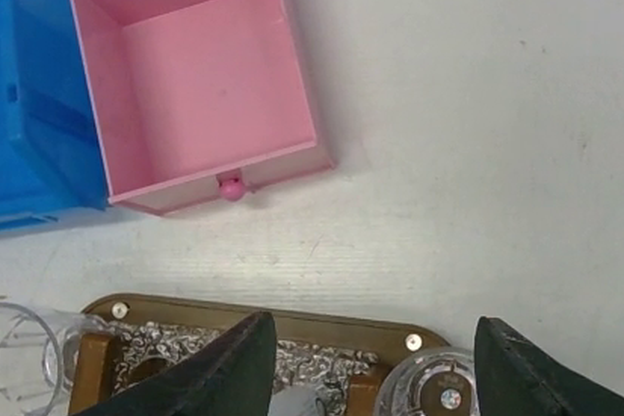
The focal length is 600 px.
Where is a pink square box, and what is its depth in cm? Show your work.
Location: (194, 74)
Opposite edges: (94, 105), (295, 49)
Size in the image = √((295 − 94)² + (105 − 49)²) = 209 px
True size ≈ 15.6 cm
Depth = focal length × true size ÷ size in the image = 600 × 15.6 ÷ 209 = 44.8 cm
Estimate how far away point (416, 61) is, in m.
0.47
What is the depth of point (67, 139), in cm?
42.2
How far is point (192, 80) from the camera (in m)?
0.48
